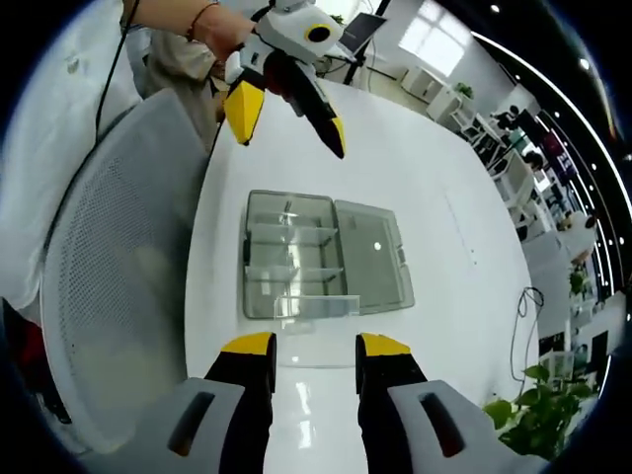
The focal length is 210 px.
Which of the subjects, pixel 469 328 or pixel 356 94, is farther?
pixel 356 94

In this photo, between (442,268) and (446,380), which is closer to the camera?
(446,380)

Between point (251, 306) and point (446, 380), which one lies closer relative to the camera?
point (251, 306)

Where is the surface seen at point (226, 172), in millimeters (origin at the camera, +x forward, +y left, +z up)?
(317, 153, 117)

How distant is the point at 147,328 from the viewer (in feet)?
0.538

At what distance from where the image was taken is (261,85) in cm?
12.6

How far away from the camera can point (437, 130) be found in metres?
0.748

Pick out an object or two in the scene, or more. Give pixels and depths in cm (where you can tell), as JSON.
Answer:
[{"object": "loose divider", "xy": [316, 306]}, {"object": "box", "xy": [326, 257], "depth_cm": 29.3}]

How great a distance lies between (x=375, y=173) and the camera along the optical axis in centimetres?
42.7

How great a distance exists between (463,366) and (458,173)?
0.636 m

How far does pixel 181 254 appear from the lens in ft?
0.840

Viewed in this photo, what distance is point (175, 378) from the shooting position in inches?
6.56

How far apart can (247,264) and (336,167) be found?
0.884ft

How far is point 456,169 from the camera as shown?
0.615m

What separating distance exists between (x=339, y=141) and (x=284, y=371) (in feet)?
0.932

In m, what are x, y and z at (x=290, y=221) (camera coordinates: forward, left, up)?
(0.312, 0.039, 0.029)

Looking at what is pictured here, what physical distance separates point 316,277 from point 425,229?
274 millimetres

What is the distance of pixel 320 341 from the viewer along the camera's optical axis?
0.817 ft
